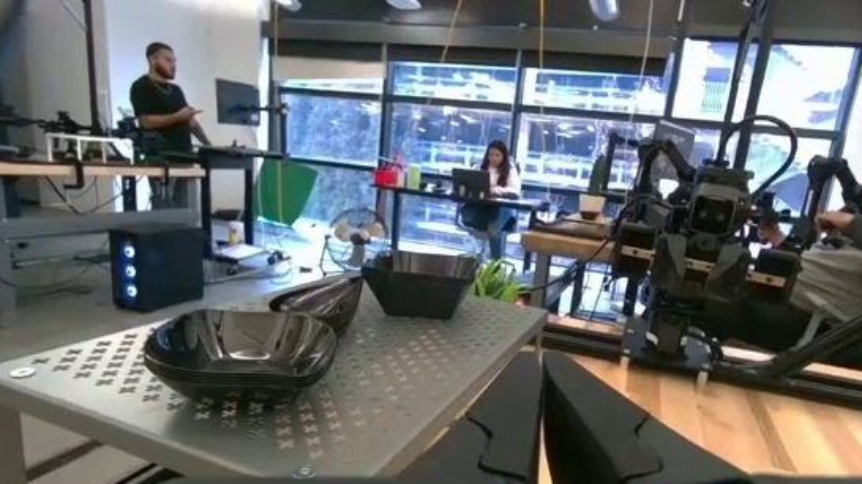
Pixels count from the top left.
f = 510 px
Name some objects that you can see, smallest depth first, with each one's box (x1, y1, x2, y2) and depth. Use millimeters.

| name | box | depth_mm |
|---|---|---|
| black plastic bowl | [144, 309, 336, 399] | 248 |
| black plastic bowl | [270, 276, 363, 336] | 345 |
| black plastic bowl | [362, 251, 478, 320] | 390 |
| green plant | [474, 260, 521, 303] | 546 |
| black computer tower | [109, 225, 204, 312] | 2886 |
| black monitor | [216, 79, 262, 126] | 3732 |
| black monitor | [452, 169, 491, 200] | 3903 |
| green panel | [256, 159, 319, 225] | 4536 |

